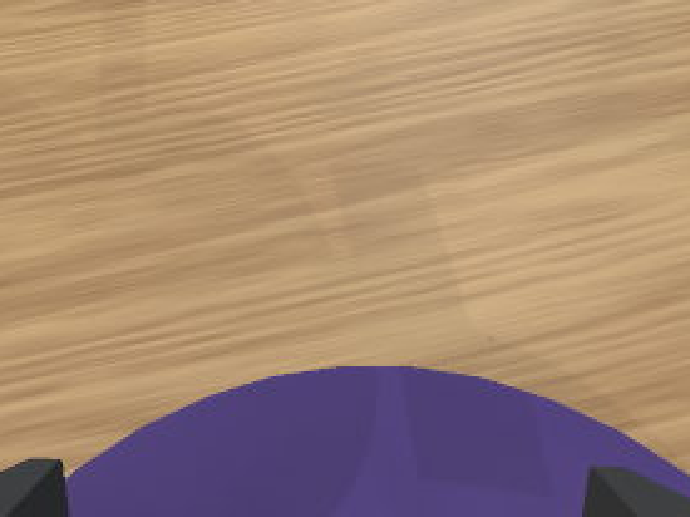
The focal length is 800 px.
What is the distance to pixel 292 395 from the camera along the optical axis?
0.188 meters

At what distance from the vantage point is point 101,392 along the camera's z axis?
21.1cm

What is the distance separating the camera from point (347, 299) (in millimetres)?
229

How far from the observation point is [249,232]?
0.247 metres
